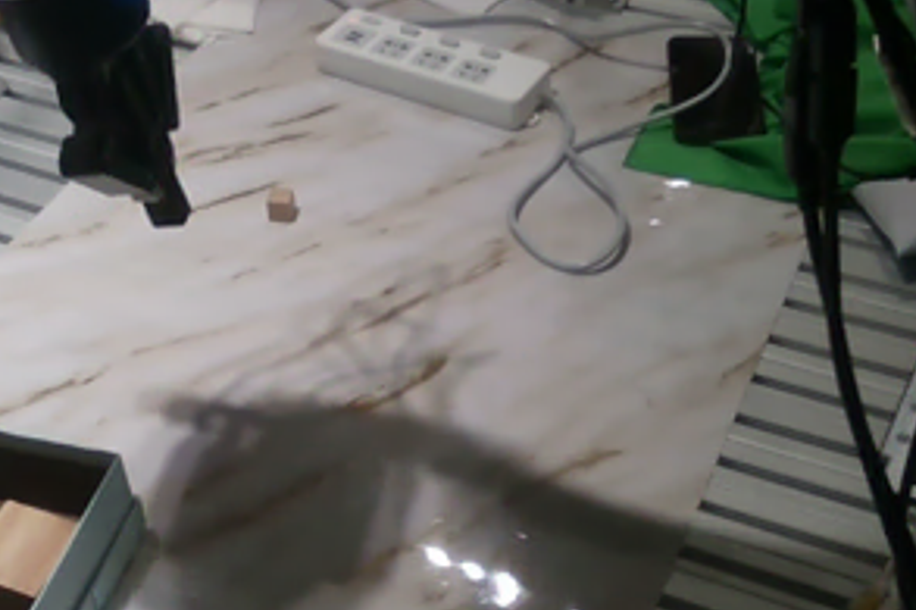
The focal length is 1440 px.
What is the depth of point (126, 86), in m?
0.759
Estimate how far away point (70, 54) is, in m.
0.728
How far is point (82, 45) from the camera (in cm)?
72.5
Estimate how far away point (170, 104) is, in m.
0.822
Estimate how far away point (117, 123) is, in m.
0.769
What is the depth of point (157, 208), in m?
0.825
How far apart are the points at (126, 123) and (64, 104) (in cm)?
4.0
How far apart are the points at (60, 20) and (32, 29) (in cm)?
1.7
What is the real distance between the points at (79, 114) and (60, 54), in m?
0.033
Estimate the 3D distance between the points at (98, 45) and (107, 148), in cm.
5.3
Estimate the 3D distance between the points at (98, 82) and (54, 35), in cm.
3.6
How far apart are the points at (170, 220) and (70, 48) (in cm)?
13.0
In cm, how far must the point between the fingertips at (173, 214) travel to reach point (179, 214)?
1.7
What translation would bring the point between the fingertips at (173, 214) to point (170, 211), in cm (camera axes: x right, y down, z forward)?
0.1, 0.2, -1.9
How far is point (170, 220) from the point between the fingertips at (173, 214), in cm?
2.1
